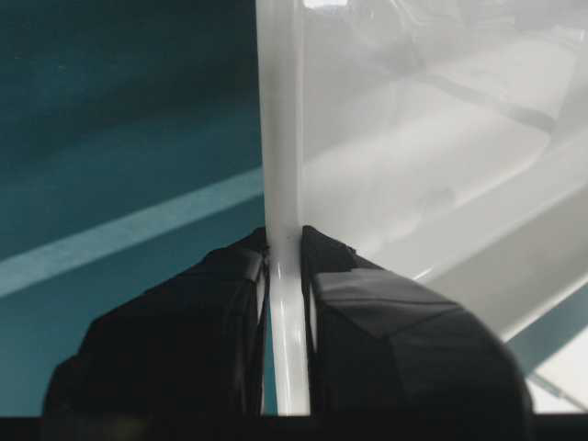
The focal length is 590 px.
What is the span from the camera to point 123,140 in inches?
7.26

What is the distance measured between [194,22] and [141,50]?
0.059ft

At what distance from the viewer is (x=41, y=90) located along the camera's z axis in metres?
0.165

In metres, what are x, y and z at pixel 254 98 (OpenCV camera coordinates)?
(-0.010, -0.040, 0.197)

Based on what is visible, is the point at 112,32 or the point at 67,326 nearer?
the point at 112,32

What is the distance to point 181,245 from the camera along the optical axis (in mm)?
225

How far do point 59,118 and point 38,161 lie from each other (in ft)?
0.055

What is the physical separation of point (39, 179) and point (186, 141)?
0.048 metres

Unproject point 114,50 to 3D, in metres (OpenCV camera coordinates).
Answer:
(-0.048, -0.048, 0.167)

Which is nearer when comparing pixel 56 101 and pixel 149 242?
pixel 56 101

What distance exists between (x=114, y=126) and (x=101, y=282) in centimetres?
6.8

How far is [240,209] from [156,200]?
0.115ft

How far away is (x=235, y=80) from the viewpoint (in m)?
0.190

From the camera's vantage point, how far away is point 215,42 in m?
0.180

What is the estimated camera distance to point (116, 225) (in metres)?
0.207

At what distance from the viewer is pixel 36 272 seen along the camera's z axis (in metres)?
0.204

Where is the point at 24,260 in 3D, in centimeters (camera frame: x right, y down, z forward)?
(-8.9, 1.5, 19.9)

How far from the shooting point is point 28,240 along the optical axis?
196 millimetres

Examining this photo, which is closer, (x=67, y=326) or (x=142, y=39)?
(x=142, y=39)

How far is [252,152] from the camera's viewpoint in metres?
0.211

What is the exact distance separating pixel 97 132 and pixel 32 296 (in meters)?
0.070
